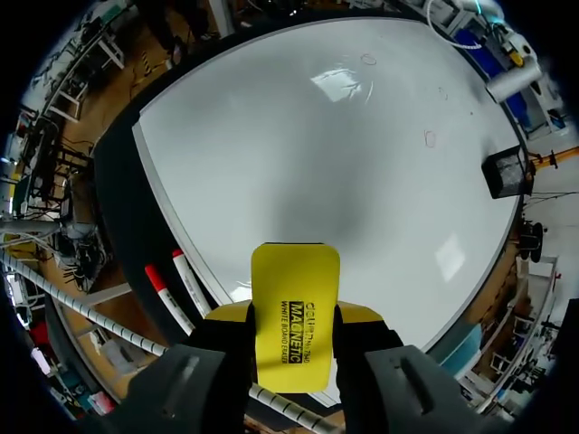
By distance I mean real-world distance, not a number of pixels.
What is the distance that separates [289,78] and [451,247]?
0.330m

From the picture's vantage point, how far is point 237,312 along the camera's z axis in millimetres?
87

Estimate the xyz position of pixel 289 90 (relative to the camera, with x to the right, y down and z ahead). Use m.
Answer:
(-0.007, -0.171, 0.207)

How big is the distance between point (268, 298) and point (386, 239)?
0.528 feet

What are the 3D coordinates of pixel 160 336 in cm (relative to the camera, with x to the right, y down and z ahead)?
(-19.9, 17.2, 19.2)

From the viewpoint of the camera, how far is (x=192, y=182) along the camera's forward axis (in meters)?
0.198

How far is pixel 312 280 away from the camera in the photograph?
0.312ft

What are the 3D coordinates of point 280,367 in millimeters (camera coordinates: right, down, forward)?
(-8, 86, 88)

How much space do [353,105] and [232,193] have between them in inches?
7.42

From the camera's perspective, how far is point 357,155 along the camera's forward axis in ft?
0.669

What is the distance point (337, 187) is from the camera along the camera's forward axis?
20.1 cm

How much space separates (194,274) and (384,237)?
0.223 m

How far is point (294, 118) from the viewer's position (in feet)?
0.672

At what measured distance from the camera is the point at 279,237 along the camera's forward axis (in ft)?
0.647

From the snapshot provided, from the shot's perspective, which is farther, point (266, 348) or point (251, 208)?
point (251, 208)

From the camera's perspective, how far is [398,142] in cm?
20.7

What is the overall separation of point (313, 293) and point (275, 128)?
0.185m

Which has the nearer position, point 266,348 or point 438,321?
point 266,348

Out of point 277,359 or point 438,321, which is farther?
point 438,321

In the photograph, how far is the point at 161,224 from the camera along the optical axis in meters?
0.197

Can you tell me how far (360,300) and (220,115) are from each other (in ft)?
0.931
